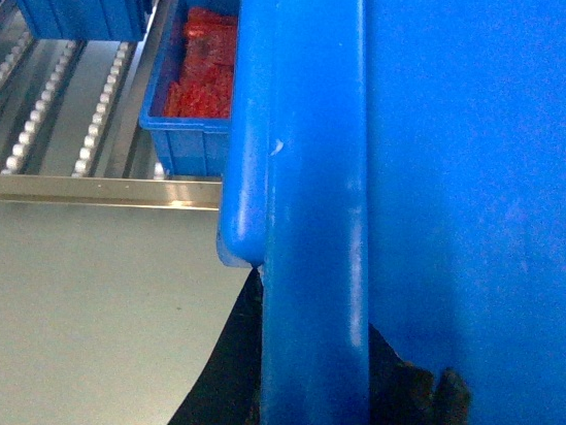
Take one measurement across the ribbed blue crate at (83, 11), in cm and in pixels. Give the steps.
Real span ≈ 31.9 cm
Opposite edges: (21, 9), (146, 13)
Apparent span = √((146 - 21)² + (13 - 9)²) = 125 px
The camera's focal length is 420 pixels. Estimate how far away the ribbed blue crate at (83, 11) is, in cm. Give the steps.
Depth = focal length × real span / apparent span = 420 × 31.9 / 125 = 107.2 cm
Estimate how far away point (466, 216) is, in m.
0.216
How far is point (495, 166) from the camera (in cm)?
22.6
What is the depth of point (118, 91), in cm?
107.0
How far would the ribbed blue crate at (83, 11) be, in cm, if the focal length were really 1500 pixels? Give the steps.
Depth = focal length × real span / apparent span = 1500 × 31.9 / 125 = 382.8 cm
